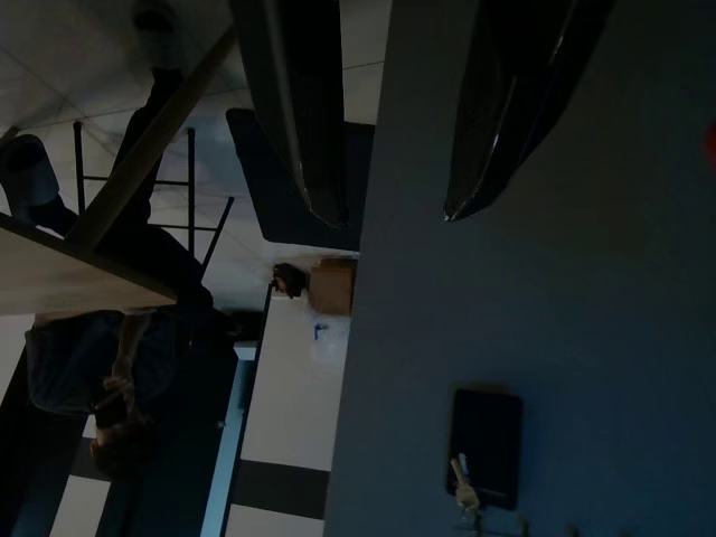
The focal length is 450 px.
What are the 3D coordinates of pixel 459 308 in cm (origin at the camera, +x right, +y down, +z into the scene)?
(11.2, 3.8, 49.7)

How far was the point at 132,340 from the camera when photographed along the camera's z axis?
4.212 ft

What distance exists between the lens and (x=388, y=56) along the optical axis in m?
0.704

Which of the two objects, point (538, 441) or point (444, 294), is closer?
point (538, 441)

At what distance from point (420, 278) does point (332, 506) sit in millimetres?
262

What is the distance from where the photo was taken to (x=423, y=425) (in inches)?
17.72

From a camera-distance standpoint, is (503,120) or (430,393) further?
(430,393)

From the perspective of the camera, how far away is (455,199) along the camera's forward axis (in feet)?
0.320

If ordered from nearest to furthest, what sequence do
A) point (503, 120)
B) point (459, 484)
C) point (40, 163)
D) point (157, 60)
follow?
point (503, 120) < point (459, 484) < point (40, 163) < point (157, 60)

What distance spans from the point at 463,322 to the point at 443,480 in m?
0.161

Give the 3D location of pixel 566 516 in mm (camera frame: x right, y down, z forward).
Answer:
(180, 210, 383)

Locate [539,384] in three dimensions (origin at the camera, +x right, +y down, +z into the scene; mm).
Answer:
(177, 108, 436)

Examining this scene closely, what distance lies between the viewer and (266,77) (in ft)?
0.215

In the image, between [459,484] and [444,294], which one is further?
[444,294]

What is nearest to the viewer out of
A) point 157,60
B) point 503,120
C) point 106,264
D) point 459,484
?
point 503,120

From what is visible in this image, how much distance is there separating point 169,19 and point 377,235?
838 millimetres

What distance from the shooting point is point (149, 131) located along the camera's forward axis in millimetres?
868

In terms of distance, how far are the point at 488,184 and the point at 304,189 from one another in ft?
0.116

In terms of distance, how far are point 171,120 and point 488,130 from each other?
943mm

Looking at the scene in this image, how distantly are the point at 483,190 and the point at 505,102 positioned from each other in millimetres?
22

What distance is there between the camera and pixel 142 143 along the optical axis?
2.794ft

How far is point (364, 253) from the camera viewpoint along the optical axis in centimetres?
56.9

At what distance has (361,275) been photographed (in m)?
0.557
